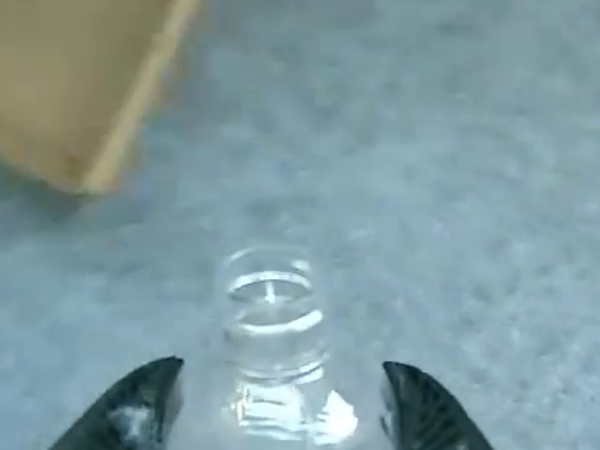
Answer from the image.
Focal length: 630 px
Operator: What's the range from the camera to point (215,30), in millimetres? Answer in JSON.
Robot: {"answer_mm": 241}
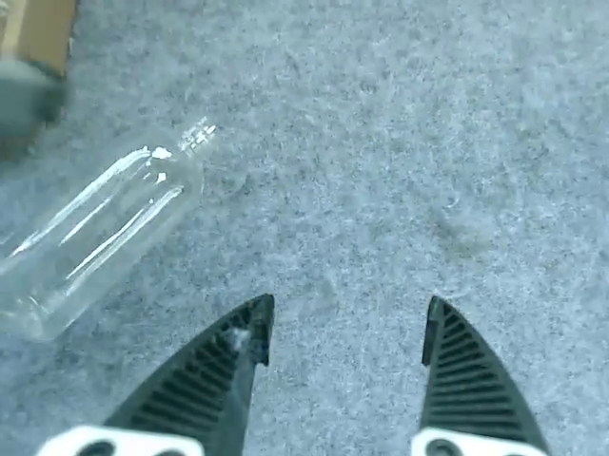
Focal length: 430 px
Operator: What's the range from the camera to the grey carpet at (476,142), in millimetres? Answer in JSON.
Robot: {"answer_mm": 223}
